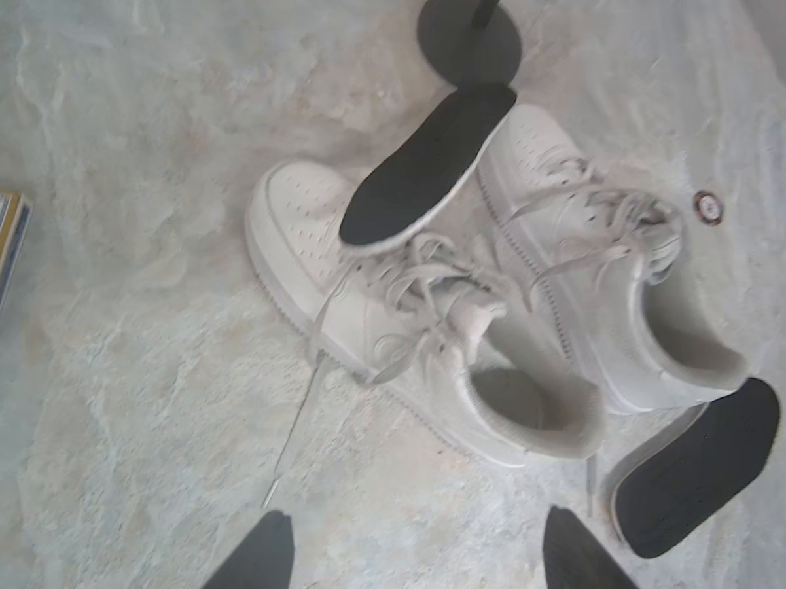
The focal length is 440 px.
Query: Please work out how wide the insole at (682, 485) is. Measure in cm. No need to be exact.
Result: 7cm
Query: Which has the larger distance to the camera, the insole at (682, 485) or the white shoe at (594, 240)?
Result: the insole
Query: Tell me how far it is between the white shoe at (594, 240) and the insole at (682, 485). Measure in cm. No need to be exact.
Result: 23cm
